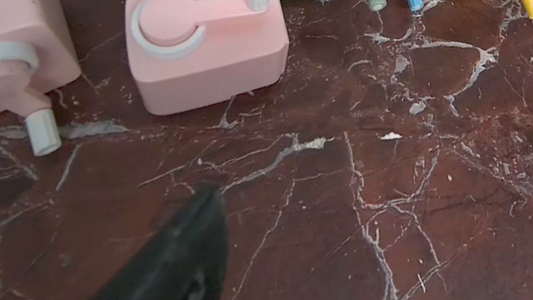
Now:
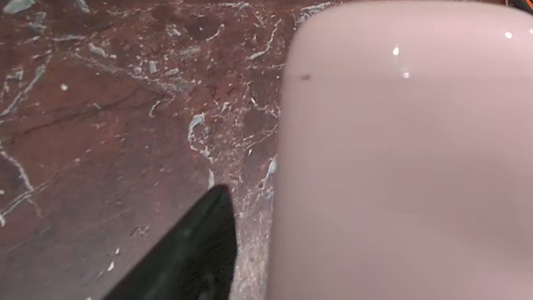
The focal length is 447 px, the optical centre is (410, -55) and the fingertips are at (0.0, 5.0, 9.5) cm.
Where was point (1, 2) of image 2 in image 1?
[408, 105]
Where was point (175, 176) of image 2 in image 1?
out of view
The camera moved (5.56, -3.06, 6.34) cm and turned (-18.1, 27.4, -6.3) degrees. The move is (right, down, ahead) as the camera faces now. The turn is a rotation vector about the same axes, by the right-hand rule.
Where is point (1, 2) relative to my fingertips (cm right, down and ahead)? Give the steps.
In image 1: (408, 105)
Lens distortion: small
Without the rotation = (408, 105) rotated by (18.1, -27.4, 6.3) degrees = (170, -48)
Parallax in x = 170 - 1 = 169 px
Pixels from centre = 170 - 410 = -240 px
Depth = (focal length * move right - pixels from centre * move ahead) / parallax = (447 * 5.56 - (-240) * 6.34) / 169 = (2485.32 - (-1521.6)) / 169 = 4006.92 / 169 = 23.7 cm
Right of the camera: about -21.8 cm
Down from the camera: about 2.8 cm
From the fingertips = (right, down, depth) - fingertips = (-21.8, 2.8, 23.7) - (0.0, 5.0, 9.5) = (-21.8, -2.2, 14.2) cm
Would closing now pinch that exact spot? no
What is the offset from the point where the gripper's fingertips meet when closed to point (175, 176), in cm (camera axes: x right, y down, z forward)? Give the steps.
In image 1: out of view, so can't triangulate
Depth: about 27.2 cm
Right of the camera: about -14.4 cm
Down from the camera: about 13.2 cm
From the fingertips = (right, down, depth) - fingertips = (-14.4, 13.2, 27.2) - (0.0, 5.0, 9.5) = (-14.4, 8.2, 17.7) cm
Would closing now pinch that exact spot? no
